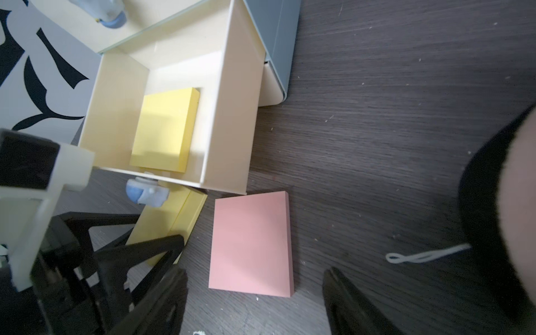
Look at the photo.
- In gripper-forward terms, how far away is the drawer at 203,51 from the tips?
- 6.0 inches
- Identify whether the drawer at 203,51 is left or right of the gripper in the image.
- left
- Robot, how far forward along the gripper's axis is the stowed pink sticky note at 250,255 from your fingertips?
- 2.0 inches
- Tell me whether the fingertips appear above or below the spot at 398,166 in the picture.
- below
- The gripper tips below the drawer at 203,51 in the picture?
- yes
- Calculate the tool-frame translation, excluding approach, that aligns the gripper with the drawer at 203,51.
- left: 2.2 inches, up: 4.0 inches
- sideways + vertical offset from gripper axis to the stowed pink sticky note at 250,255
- left: 0.3 inches, down: 1.9 inches
